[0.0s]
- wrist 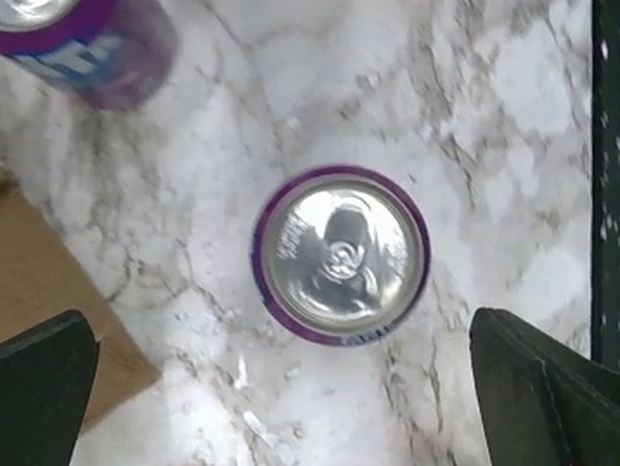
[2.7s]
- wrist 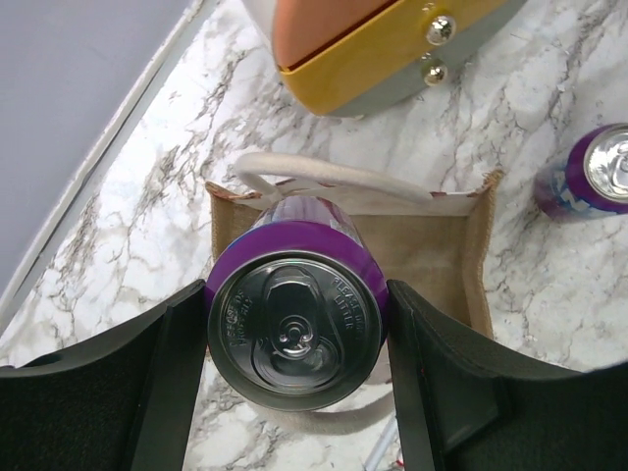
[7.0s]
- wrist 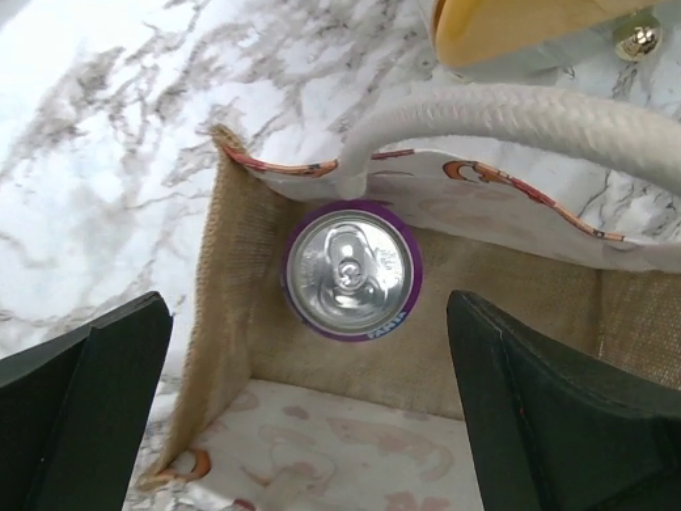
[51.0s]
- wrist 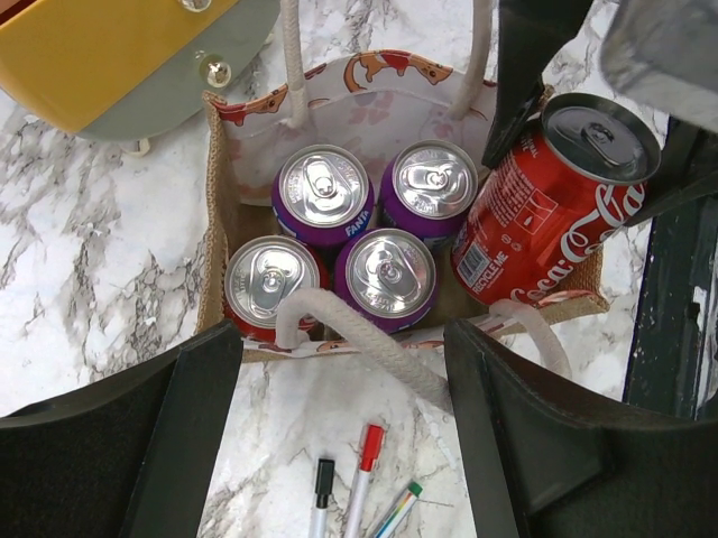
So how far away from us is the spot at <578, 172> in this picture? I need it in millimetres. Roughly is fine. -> 176 millimetres or so.
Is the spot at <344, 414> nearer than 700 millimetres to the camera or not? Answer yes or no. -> Yes
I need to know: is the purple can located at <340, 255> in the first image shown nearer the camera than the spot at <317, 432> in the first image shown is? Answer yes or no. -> Yes
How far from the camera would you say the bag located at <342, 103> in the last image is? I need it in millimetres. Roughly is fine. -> It's about 283 millimetres away.
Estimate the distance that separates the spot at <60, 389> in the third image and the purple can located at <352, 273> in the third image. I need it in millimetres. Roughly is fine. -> roughly 143 millimetres
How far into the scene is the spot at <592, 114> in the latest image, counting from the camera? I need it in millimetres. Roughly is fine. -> Somewhere near 193 millimetres.
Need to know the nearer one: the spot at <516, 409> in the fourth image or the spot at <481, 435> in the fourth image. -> Closer: the spot at <516, 409> in the fourth image
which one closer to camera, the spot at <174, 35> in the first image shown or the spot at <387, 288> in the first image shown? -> It's the spot at <387, 288> in the first image shown.
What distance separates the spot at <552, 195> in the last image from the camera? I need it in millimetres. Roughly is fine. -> It's 185 millimetres away.
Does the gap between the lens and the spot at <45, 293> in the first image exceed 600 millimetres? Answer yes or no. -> No
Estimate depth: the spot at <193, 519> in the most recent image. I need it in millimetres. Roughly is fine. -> 109 millimetres from the camera.
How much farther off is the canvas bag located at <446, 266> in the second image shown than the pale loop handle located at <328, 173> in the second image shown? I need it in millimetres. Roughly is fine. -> My estimate is 218 millimetres.
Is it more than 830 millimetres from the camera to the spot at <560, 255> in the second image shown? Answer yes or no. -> No
